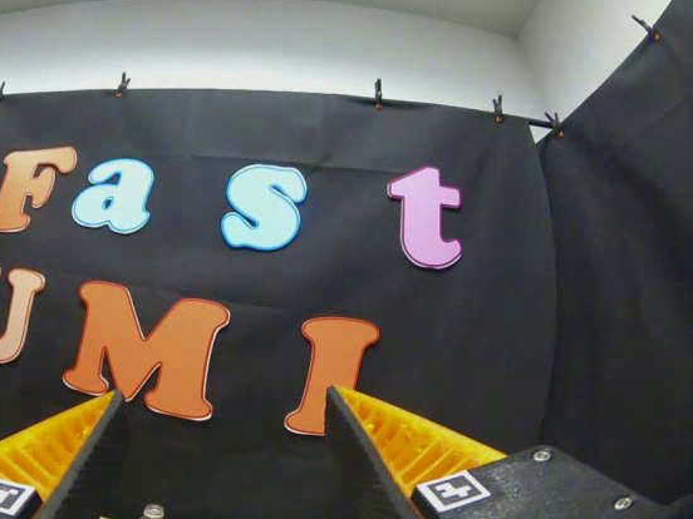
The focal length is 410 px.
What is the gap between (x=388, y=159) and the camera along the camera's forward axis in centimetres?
78.5

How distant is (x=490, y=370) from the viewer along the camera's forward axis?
71.9 centimetres

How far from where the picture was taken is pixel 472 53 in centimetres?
170.5

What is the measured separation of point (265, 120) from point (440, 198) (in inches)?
15.03

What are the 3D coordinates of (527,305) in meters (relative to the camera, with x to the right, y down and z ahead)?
(0.368, 0.100, 0.762)

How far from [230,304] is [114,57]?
1.40 meters

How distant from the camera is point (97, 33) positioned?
4.323 feet

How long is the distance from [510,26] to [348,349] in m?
2.10

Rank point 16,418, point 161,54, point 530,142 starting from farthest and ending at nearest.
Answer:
point 161,54 > point 530,142 > point 16,418

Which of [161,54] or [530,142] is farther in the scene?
[161,54]

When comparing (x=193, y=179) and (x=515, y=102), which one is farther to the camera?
(x=515, y=102)

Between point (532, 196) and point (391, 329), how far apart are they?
1.464 ft

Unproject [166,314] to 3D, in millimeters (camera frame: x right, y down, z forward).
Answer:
(-298, 107, 643)

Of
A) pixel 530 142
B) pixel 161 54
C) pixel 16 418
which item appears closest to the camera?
pixel 16 418

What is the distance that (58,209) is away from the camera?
661 mm

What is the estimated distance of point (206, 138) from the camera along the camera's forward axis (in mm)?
743

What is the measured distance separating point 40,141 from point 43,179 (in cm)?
12.1

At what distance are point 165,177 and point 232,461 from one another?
609mm

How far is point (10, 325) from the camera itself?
1.924ft

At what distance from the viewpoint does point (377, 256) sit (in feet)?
2.39

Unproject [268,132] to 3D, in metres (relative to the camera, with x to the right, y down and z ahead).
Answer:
(-0.143, -0.285, 0.768)

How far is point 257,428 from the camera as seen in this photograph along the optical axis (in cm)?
63.4

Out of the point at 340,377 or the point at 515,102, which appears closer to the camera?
the point at 340,377
